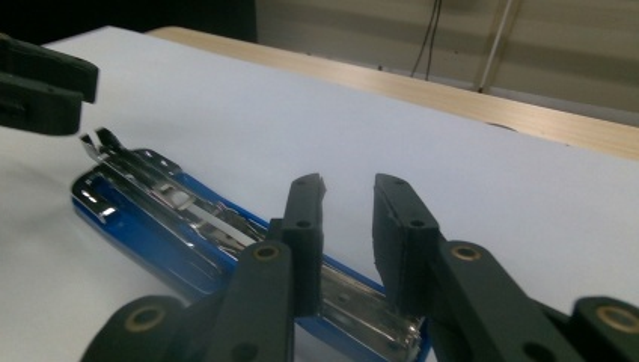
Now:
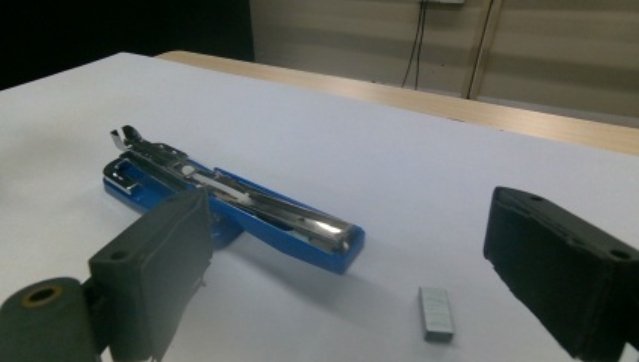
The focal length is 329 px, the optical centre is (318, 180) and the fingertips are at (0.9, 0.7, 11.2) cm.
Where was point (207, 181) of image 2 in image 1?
[205, 217]
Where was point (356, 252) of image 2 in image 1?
[423, 358]
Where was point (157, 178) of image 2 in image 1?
[139, 205]
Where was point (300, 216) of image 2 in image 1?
[342, 291]
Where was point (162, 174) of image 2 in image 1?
[146, 200]
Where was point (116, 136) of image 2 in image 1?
[89, 143]
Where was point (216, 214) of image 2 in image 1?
[217, 265]
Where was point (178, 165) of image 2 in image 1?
[168, 189]
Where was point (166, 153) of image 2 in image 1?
[152, 168]
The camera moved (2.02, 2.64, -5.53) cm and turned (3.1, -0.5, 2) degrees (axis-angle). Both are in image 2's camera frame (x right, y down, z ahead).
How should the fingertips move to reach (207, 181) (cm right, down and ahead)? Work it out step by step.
Same point in image 1: (205, 217)
Lens distortion: small
Corrected for the turn = (205, 217) rotated by (-3.1, 0.5, -2) degrees = (209, 239)
Disparity in y = 239 - 181 = 58 px
Pixels from centre = 239 - 180 = 59 px
Depth = (focal length * move down - pixels from centre * move ahead) / disparity = (329 * 2.64 - 59 * (-5.53)) / 58 = (868.56 - (-326.27)) / 58 = 1194.83 / 58 = 20.6 cm
Right of the camera = (x - centre x) * depth / focal length = (207 - 318) * 20.6 / 329 = -7.0 cm
Down from the camera = (y - centre y) * depth / focal length = (181 - 180) * 20.6 / 329 = 0.1 cm
Offset = (right, down, depth) - fingertips = (-7.0, 0.1, 20.6) - (0.9, 0.7, 11.2) = (-7.9, -0.6, 9.4) cm
Between the fingers? no
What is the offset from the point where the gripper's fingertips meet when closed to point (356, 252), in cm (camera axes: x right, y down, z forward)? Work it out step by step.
Same point in image 1: (423, 358)
Lens distortion: small
Corrected for the turn = (423, 358) rotated by (-3.1, 0.5, -2) degrees = (436, 378)
Disparity in y = 378 - 252 = 126 px
Pixels from centre = 378 - 180 = 198 px
Depth = (focal length * move down - pixels from centre * move ahead) / disparity = (329 * 2.64 - 198 * (-5.53)) / 126 = (868.56 - (-1094.94)) / 126 = 1963.5 / 126 = 15.6 cm
Right of the camera = (x - centre x) * depth / focal length = (356 - 318) * 15.6 / 329 = 1.8 cm
Down from the camera = (y - centre y) * depth / focal length = (252 - 180) * 15.6 / 329 = 3.4 cm
Offset = (right, down, depth) - fingertips = (1.8, 3.4, 15.6) - (0.9, 0.7, 11.2) = (0.9, 2.7, 4.4) cm
Between the fingers? no
